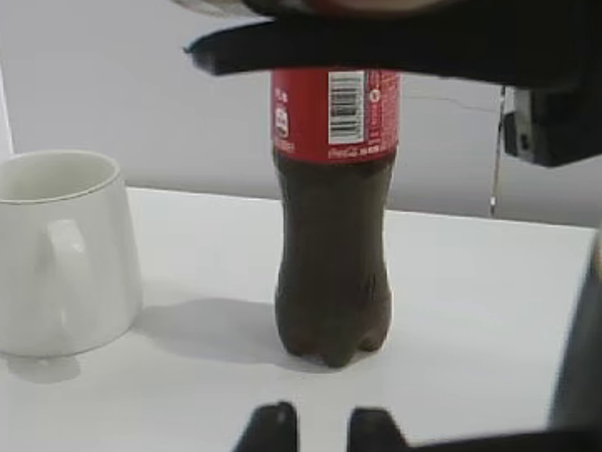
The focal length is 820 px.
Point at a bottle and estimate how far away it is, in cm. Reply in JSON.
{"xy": [332, 115], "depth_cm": 37.8}
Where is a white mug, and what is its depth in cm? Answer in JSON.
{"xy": [55, 281], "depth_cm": 41.5}
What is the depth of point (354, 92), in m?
0.375
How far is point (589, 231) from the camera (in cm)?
59.1
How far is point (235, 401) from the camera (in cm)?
40.4
